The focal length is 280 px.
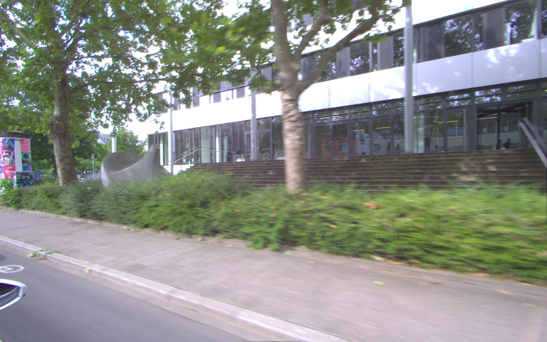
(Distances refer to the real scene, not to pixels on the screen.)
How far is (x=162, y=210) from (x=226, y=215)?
67.9 inches

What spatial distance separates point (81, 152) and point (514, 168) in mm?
46818

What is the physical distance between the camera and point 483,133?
151ft

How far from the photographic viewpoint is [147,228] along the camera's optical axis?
7015 mm

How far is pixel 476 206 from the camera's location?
161 inches

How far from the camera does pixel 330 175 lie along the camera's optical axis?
12.0 m

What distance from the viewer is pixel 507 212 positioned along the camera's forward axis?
377 centimetres

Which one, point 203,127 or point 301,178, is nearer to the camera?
point 301,178

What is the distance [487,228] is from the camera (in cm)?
385

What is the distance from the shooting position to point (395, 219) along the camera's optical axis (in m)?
4.22

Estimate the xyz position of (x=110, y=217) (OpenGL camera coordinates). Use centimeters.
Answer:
(-449, -109, -768)

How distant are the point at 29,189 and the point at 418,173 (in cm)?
1606

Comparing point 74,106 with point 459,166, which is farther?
point 74,106

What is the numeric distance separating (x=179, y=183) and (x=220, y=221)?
2.29 m

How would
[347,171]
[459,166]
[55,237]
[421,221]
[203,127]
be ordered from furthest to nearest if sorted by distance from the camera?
[203,127] > [347,171] > [459,166] > [55,237] > [421,221]

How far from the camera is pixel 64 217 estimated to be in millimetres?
9338

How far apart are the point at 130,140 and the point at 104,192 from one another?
4658 centimetres

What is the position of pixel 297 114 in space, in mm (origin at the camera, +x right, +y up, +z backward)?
(449, 1139, -5327)

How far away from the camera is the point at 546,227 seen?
352 centimetres

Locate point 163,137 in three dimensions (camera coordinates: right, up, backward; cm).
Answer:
(-1068, 363, -2718)

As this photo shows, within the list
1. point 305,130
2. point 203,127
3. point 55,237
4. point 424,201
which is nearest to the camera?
point 424,201

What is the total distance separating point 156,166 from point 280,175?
560cm

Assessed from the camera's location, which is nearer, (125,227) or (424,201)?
(424,201)
